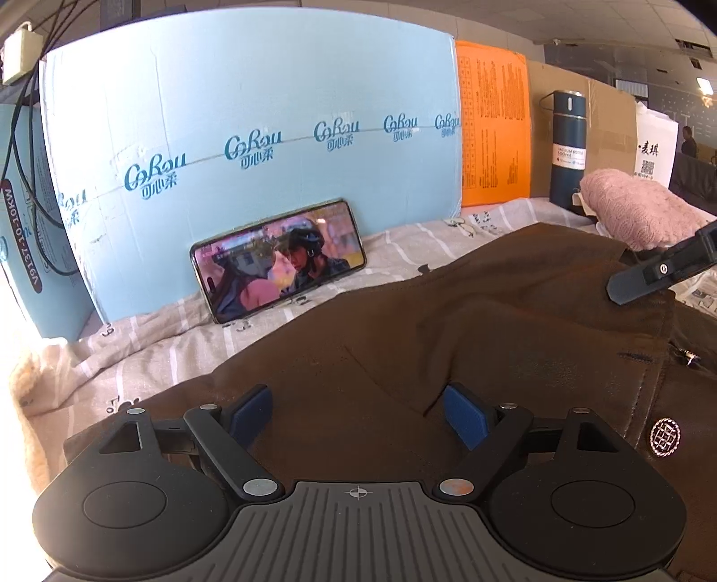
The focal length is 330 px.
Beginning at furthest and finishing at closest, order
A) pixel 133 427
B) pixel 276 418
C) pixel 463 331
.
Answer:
pixel 463 331, pixel 276 418, pixel 133 427

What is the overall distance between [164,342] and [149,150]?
0.155 meters

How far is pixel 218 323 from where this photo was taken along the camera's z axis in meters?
0.267

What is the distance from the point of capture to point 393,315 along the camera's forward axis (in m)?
0.218

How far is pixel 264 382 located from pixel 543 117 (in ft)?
2.110

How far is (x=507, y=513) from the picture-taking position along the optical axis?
51mm

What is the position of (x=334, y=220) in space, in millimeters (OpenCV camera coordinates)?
(-26, -87, 324)

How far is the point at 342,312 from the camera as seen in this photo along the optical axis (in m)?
0.222

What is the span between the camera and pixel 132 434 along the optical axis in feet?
0.235

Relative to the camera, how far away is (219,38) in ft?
0.633

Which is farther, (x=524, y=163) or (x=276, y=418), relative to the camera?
(x=524, y=163)

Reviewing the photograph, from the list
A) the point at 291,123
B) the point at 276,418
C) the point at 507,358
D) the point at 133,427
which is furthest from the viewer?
the point at 291,123

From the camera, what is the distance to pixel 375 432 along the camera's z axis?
0.490 feet

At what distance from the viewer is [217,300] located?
0.266 metres

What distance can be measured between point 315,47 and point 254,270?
226 mm

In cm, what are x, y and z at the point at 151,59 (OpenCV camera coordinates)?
(-16.4, -19.6, 16.8)

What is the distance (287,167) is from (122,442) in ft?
0.898

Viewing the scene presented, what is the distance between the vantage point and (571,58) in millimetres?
3842

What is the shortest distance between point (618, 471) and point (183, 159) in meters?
0.309

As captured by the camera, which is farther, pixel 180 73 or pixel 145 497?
pixel 180 73

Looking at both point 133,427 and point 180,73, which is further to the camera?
point 180,73

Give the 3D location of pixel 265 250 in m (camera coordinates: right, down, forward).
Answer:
(-0.084, -0.052, 0.288)

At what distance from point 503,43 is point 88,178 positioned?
245.09 inches
